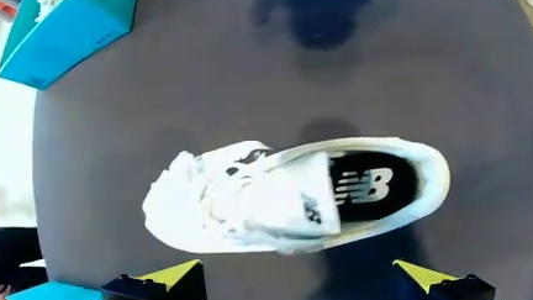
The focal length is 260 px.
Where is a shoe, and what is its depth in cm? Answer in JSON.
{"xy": [239, 198], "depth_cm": 19.6}
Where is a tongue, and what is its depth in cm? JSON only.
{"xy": [291, 200], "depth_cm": 18.0}
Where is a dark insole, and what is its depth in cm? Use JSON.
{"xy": [376, 184], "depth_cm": 22.6}
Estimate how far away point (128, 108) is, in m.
0.306
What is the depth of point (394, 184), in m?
0.222
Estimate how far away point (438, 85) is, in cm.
26.5
